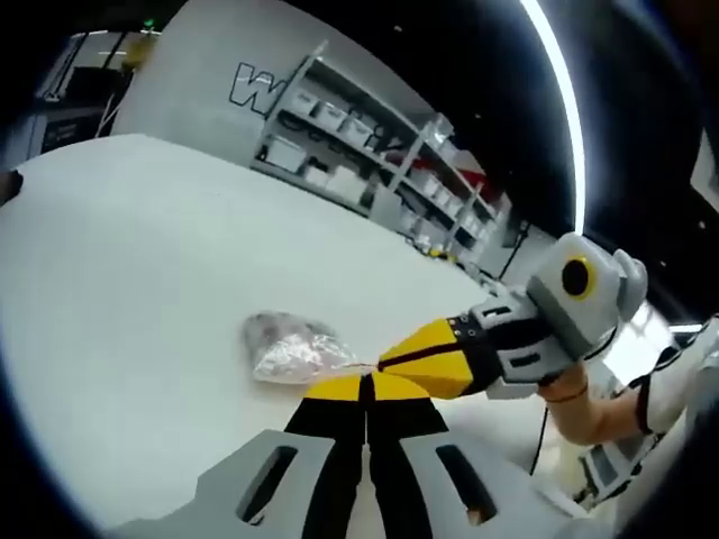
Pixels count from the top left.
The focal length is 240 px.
**Question:** Is it pixel (252, 361) or pixel (427, 183) that's closer to the camera?
**Answer:** pixel (252, 361)

**Question:** Could you estimate how far pixel (446, 301) is from the camera, in cm?
**Answer:** 59.6

**Question:** please estimate depth for pixel (498, 186)
Measure in cm.
**Answer:** 366.6

**Question:** Range to pixel (223, 279), in cm?
**Answer:** 20.2

**Question:** For this image, determine the depth of pixel (329, 122). Measure in cm.
**Answer:** 189.3

**Question:** Pixel (480, 345) — depth, in cm?
**Answer:** 13.0

